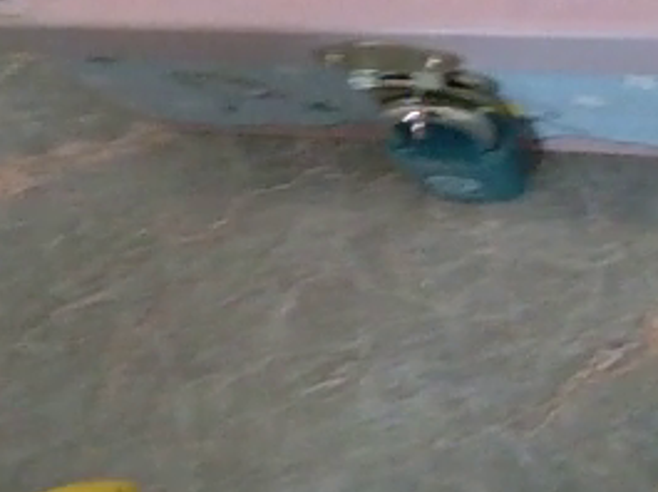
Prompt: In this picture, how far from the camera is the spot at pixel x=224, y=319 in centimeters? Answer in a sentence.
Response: In camera coordinates, the spot at pixel x=224, y=319 has a depth of 21.8 cm.

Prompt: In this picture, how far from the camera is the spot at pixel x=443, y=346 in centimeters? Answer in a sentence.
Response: In camera coordinates, the spot at pixel x=443, y=346 has a depth of 20.0 cm.

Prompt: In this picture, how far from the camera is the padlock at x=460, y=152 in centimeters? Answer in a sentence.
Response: In camera coordinates, the padlock at x=460, y=152 has a depth of 17.7 cm.

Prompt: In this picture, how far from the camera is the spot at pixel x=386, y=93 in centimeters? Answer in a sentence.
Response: In camera coordinates, the spot at pixel x=386, y=93 has a depth of 16.0 cm.

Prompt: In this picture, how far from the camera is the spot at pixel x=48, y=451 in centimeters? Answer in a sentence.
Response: In camera coordinates, the spot at pixel x=48, y=451 has a depth of 22.8 cm.

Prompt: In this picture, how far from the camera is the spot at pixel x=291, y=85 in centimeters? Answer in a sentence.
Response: In camera coordinates, the spot at pixel x=291, y=85 has a depth of 17.3 cm.

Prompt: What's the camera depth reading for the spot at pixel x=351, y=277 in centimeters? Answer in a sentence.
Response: The range from the camera to the spot at pixel x=351, y=277 is 21.0 cm.

